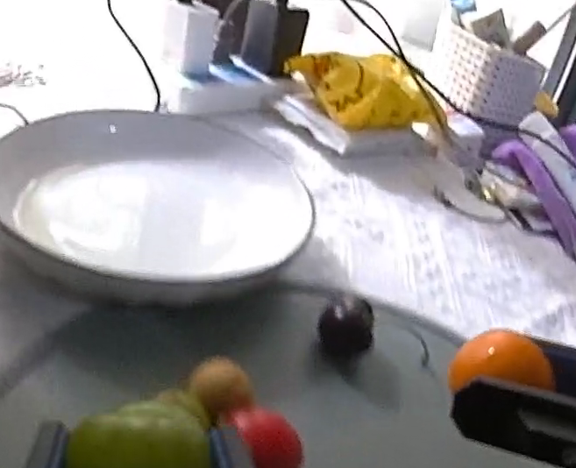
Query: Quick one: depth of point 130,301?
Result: That's 215 mm.
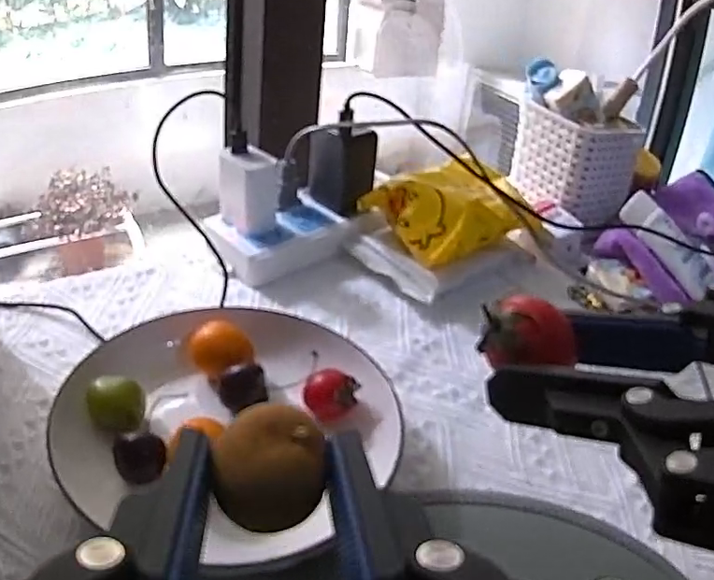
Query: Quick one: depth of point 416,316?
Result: That's 406 mm.
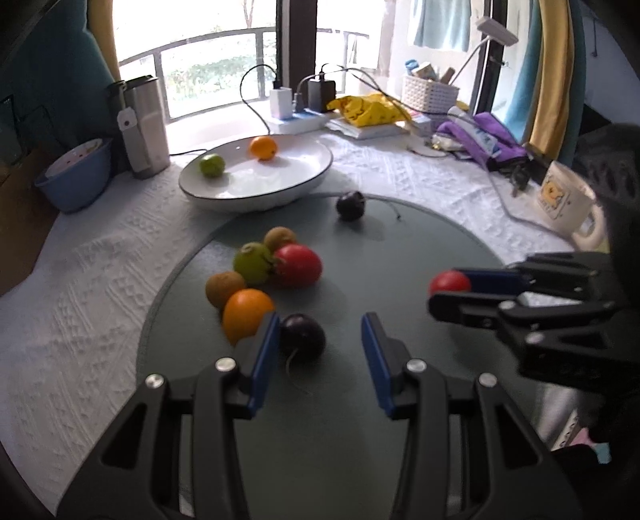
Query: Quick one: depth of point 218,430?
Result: That's 49 mm.
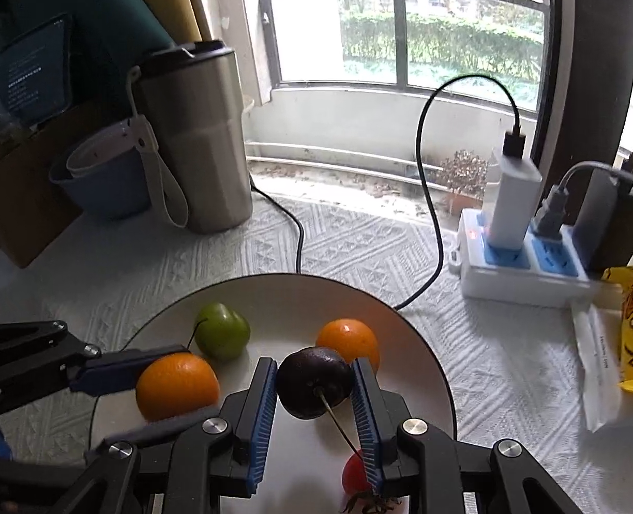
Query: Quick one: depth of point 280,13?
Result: That's 1466 mm.
